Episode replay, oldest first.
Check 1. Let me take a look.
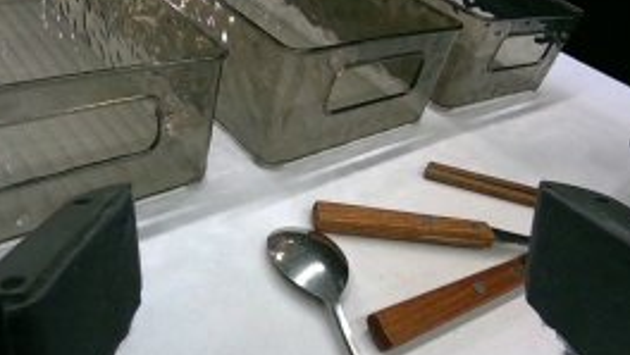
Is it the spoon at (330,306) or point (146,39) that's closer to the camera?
spoon at (330,306)

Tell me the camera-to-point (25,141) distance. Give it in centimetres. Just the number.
26.7

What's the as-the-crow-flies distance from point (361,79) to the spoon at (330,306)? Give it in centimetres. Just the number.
21.0

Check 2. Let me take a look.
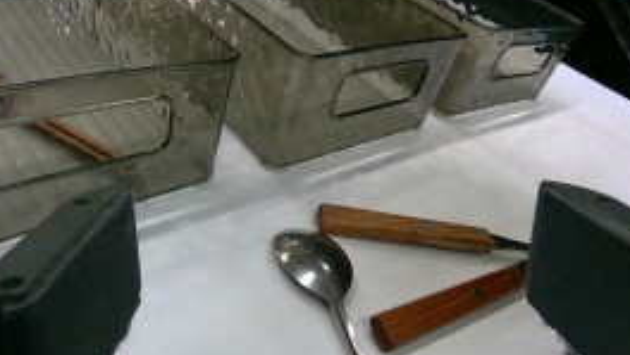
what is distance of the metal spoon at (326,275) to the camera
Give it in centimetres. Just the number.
24.9

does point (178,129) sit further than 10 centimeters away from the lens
Yes

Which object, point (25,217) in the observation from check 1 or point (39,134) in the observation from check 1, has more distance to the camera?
point (39,134) in the observation from check 1

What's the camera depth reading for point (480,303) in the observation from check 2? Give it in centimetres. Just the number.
25.3

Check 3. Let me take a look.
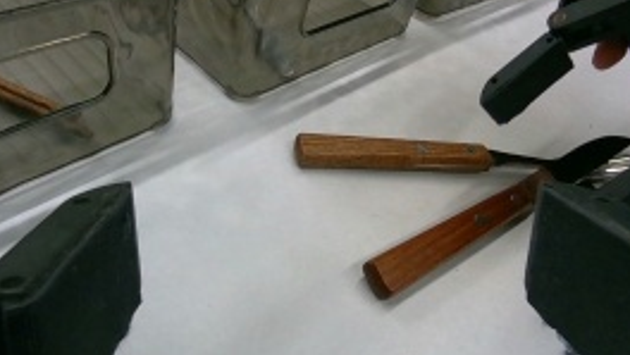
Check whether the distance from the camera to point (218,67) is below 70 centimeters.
Yes

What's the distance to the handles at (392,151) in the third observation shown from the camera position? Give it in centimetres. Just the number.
25.1

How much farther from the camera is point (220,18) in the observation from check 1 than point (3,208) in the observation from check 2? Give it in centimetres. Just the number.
8.3

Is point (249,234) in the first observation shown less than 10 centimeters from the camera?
No

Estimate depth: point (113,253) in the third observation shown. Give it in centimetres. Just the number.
8.5

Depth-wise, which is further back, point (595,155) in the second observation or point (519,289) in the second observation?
point (595,155) in the second observation

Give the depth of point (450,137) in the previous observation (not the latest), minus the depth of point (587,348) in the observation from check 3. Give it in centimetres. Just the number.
31.1

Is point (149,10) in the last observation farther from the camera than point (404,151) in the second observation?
No

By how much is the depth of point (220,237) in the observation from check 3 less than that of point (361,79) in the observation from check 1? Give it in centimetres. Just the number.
18.1

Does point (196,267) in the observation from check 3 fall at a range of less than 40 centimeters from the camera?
Yes

